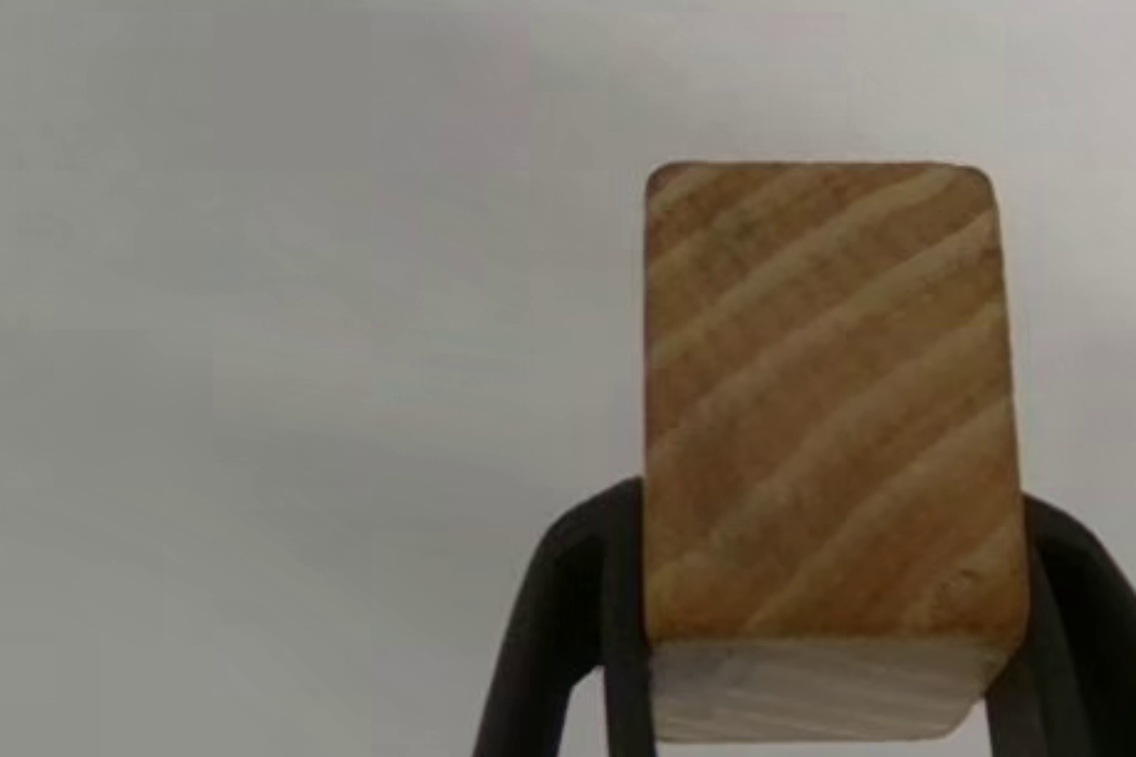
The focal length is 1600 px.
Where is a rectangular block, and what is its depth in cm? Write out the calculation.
Pixel: (837, 533)
Endpoints: (647, 452), (1015, 452)
Span in pixels = 1015 − 647 = 368 px
True span ≈ 2.6 cm
Depth = focal length × true span ÷ span in pixels = 1600 × 2.6 ÷ 368 = 11.3 cm
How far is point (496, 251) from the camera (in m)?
0.210
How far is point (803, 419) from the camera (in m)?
0.112
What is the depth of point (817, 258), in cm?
11.5
